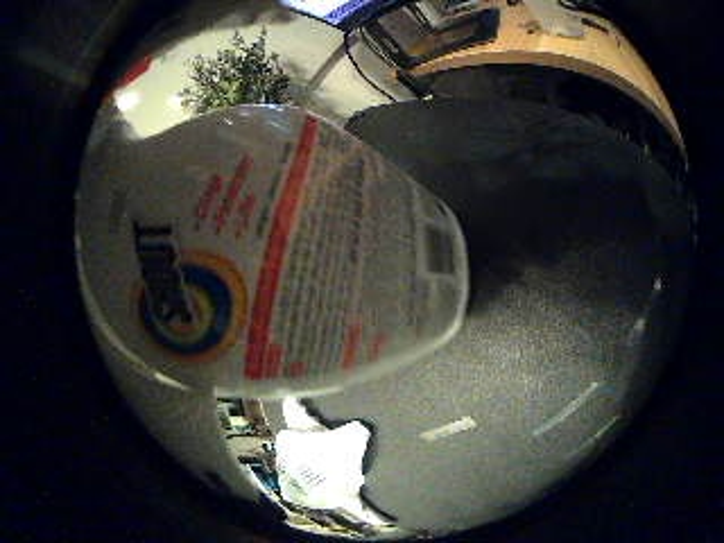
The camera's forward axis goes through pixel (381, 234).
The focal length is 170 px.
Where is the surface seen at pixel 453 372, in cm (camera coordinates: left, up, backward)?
(-4.8, -9.8, -8.9)

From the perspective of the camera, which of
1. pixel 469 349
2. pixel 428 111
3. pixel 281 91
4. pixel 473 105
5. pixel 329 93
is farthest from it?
pixel 329 93

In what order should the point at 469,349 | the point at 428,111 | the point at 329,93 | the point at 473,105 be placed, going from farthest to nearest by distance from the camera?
1. the point at 329,93
2. the point at 428,111
3. the point at 473,105
4. the point at 469,349

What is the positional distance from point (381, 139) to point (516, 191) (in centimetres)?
21.7

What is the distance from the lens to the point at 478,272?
103mm

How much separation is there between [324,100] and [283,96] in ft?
0.49

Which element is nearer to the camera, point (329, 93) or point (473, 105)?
point (473, 105)

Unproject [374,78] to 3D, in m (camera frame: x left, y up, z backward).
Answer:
(0.033, 0.500, -0.438)

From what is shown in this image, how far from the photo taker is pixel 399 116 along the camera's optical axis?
9.28 inches

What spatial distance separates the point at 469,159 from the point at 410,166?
0.07m

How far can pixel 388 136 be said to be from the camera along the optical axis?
0.24 m

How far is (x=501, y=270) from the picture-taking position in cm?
9.3

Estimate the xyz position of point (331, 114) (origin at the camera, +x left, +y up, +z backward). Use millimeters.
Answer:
(165, 360, -452)

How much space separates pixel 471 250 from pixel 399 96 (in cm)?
63.3

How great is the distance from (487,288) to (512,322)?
27 mm

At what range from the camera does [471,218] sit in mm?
117

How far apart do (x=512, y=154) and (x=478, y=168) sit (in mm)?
30

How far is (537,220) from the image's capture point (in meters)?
0.08

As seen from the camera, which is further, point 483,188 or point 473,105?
point 473,105

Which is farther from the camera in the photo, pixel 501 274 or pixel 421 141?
pixel 421 141

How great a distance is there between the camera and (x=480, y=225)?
11.1cm

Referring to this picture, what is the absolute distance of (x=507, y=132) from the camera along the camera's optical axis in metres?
0.11

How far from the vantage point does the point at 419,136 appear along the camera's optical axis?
0.19 metres
